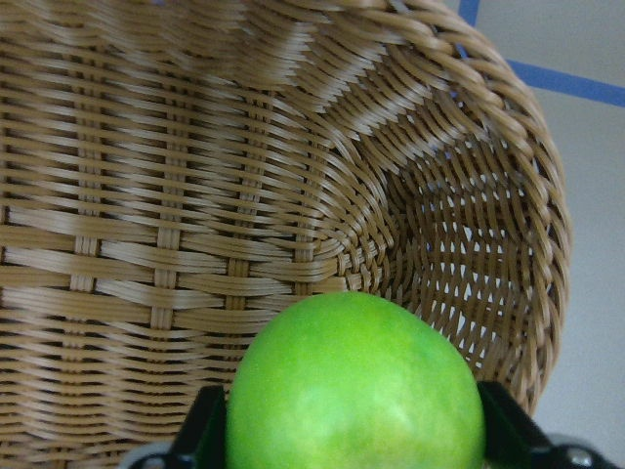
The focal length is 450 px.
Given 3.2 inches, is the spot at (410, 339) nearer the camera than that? No.
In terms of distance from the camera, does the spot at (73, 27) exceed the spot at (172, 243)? No.
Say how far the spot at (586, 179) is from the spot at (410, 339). Around 7.3 inches.
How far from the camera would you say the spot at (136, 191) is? Around 7.3 inches.
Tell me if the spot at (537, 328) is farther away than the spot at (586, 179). No.
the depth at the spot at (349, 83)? Around 7.0 inches.
